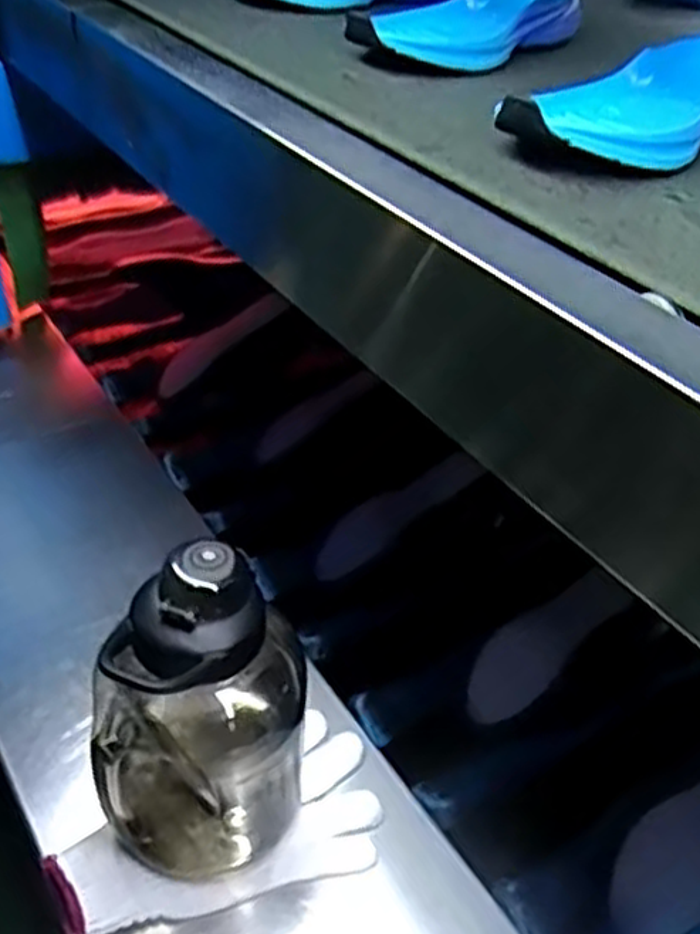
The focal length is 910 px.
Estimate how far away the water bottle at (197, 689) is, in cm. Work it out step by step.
Opposite edges: (206, 539), (191, 882)
Physical span ≈ 20.7 cm
Span in the image = √((206 - 191)² + (882 - 539)²) = 343 px
Depth = focal length × physical span / span in the image = 910 × 20.7 / 343 = 54.9 cm
